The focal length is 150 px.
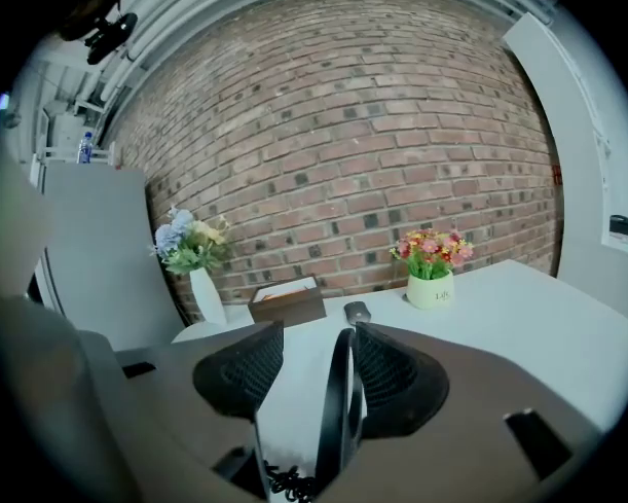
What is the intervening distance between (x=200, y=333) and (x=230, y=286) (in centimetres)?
21.6

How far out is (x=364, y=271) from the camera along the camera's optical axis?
0.482 metres

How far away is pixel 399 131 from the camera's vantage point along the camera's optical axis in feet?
1.187

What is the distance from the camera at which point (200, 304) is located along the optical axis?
1.364 feet

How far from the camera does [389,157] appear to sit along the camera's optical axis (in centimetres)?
39.0

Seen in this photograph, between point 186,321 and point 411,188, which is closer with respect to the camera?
point 411,188

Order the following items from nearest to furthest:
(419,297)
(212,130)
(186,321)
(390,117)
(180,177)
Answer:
(419,297)
(390,117)
(212,130)
(180,177)
(186,321)

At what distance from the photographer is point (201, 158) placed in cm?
48.3

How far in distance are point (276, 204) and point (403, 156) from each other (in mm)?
418

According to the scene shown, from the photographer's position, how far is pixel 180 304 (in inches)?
26.13

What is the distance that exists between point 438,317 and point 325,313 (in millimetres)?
281

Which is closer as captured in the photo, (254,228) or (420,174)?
(420,174)

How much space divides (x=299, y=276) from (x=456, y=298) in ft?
1.546

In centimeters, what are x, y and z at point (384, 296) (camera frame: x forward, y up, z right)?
(42.9, -13.6, 21.1)

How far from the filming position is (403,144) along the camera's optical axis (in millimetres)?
371

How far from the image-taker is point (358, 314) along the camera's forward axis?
34.8cm

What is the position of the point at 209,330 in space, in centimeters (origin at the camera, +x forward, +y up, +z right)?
(43.4, -26.6, -35.2)

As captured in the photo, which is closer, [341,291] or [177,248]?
[177,248]

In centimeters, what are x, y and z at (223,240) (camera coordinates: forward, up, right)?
(46.4, 3.6, -29.3)

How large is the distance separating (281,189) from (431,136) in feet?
1.677

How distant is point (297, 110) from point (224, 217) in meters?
0.445

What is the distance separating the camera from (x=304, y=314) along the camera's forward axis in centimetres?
39.8

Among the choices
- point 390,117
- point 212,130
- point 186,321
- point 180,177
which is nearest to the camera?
point 390,117
